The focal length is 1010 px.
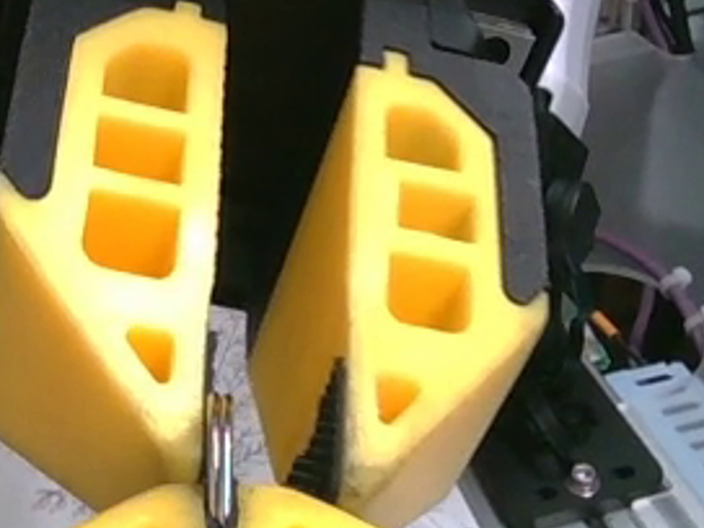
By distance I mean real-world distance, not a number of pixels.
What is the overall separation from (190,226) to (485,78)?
55 mm

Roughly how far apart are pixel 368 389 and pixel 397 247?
0.020 m

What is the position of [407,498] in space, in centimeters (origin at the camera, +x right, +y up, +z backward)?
(0.6, -2.5, -11.5)

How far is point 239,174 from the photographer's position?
169 millimetres

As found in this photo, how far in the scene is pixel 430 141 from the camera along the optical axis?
0.139 metres

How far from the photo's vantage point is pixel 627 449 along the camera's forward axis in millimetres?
463

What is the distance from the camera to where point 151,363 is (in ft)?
0.350

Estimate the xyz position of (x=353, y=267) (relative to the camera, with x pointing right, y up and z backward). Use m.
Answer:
(0.000, 0.000, -0.120)

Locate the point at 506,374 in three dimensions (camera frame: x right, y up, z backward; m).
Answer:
(0.018, -0.013, -0.124)

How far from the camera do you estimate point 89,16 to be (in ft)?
0.416

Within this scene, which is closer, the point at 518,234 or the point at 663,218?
the point at 518,234

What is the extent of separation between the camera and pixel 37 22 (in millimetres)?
123

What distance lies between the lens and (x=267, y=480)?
1.538 ft

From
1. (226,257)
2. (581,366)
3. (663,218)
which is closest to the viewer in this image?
(226,257)

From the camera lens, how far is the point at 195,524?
3.29 inches

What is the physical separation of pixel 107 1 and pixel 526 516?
1.169 ft

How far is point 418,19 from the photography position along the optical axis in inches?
5.89

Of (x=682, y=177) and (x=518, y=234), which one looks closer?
(x=518, y=234)

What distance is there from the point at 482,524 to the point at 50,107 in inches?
14.48

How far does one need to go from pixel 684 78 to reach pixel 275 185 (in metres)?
0.617

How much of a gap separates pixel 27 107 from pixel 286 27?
0.169ft

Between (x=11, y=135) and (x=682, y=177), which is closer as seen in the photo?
(x=11, y=135)

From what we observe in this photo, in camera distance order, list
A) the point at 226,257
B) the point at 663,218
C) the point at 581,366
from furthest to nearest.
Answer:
the point at 663,218 → the point at 581,366 → the point at 226,257
